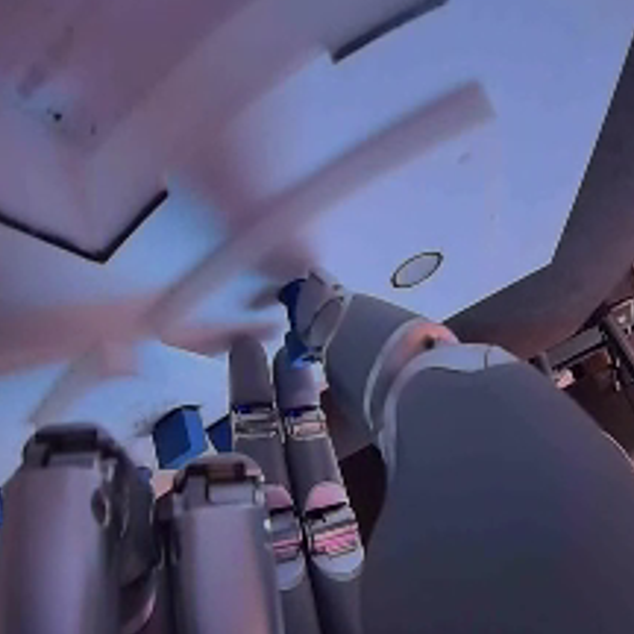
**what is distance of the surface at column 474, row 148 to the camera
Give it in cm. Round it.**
11 cm

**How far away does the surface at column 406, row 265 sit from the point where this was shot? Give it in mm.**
156 mm

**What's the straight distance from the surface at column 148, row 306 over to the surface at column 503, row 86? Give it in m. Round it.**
0.11 m

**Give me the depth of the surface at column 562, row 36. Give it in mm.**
85 mm

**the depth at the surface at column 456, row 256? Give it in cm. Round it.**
17 cm

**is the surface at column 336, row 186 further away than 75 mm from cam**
yep

